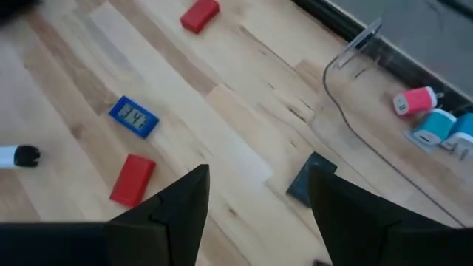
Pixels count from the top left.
<question>A vertical line starts at the photo's centre and slides sideways. To cross the blue-and-white charger block at <431, 133> before reaching a side edge, which way should it slide, right or left?</question>
<answer>right</answer>
<question>Suppose the picture is rotated 270 degrees clockwise. Is the red block at <138, 166> then in the top or bottom half?</question>
<answer>bottom</answer>
<question>If the arm is centered on the blue-and-white charger block at <431, 133> and needs to be centered on the red block at <138, 166>, does it move left or right in the camera view?</question>
<answer>left</answer>
